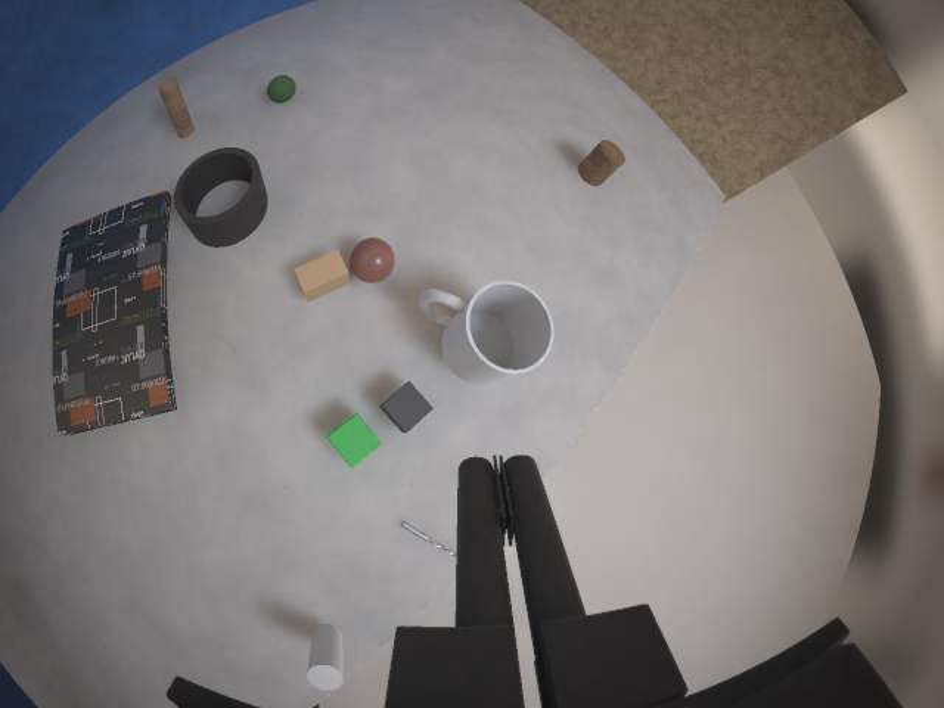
Sideways distance, fingertips to the roll of tape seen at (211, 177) (inches)?
About 10.9 inches to the left.
How far left or right should I steer the arm to line up with the block seen at (406, 407) (inches)?
2.4 inches to the left, roughly.
Depth of the ball seen at (372, 260) from the viewer (inches)?
Maybe 12.1 inches.
pointing at the ball seen at (372, 260): required horizontal and vertical move
(in inches)
3.6 inches to the left and 3.0 inches up in the end effector's frame.
